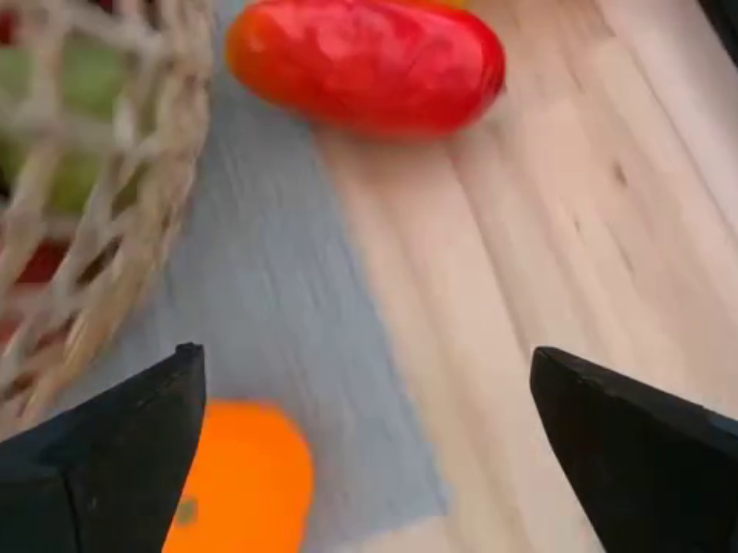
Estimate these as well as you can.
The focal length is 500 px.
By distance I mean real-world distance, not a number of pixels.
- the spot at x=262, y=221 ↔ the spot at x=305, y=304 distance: 4.7 cm
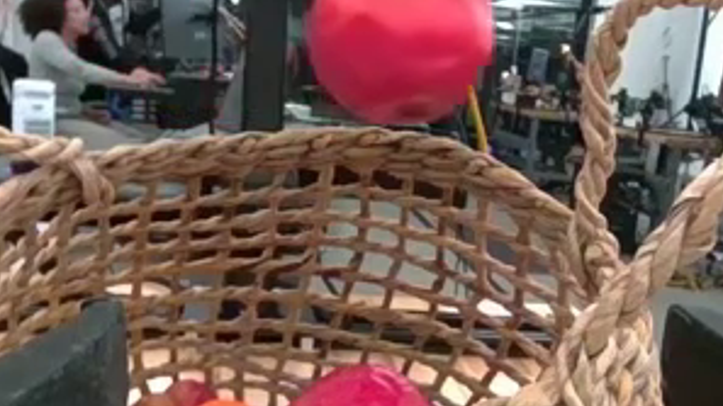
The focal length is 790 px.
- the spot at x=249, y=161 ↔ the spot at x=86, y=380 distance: 29.9 cm
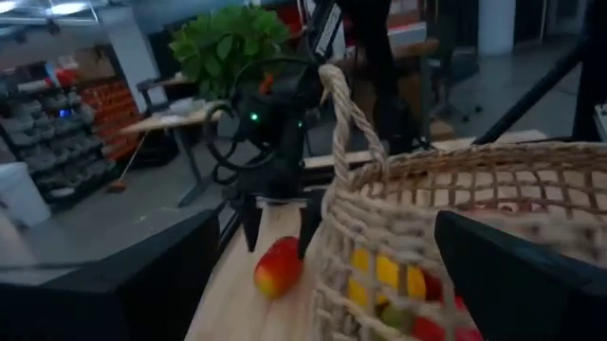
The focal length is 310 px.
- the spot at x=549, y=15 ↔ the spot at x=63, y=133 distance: 708.8 cm
